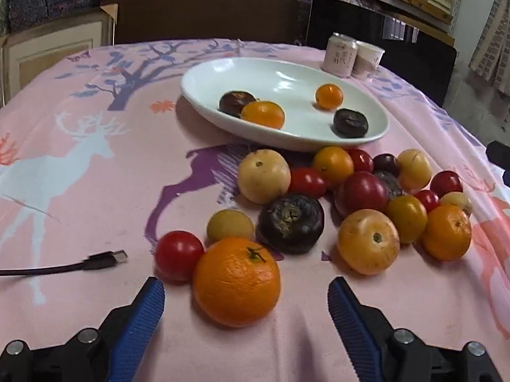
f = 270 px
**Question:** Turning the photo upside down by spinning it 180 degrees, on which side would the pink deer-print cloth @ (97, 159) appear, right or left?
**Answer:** right

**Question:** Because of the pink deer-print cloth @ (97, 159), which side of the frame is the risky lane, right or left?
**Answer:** left

